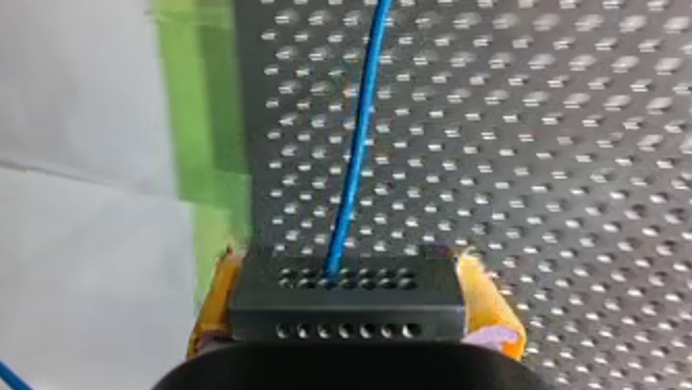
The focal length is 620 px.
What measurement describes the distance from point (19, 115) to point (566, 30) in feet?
1.178

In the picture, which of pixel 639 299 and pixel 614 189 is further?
pixel 639 299

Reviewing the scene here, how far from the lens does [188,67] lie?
1.252ft

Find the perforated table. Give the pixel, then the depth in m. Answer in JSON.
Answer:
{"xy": [570, 133], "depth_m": 0.338}

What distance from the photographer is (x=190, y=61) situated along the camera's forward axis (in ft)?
1.245

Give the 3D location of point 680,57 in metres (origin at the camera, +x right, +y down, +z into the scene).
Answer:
(0.163, -0.067, 0.309)

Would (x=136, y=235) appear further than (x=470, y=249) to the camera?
Yes

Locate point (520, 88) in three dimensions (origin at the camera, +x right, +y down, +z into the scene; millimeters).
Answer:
(93, -57, 334)

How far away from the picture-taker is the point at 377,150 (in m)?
0.370

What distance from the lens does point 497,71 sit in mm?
334

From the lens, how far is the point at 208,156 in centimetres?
40.4

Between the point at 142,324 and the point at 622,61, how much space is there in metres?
0.383

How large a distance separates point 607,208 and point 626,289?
0.053 meters

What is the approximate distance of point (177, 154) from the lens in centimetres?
41.0

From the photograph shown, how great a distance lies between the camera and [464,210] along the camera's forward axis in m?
0.375

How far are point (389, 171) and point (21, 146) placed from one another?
0.269 meters

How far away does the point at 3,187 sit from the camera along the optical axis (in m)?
0.468

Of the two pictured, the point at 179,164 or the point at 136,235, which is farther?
the point at 136,235
